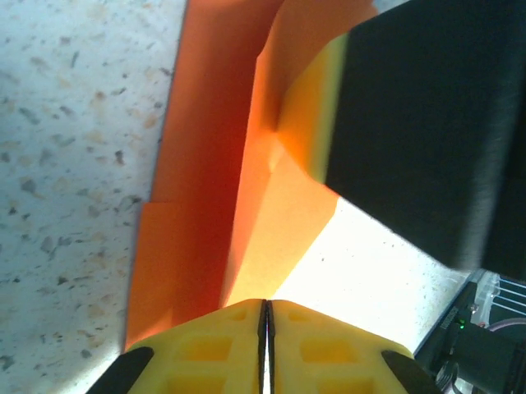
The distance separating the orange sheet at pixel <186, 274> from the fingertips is 2.8 centimetres.
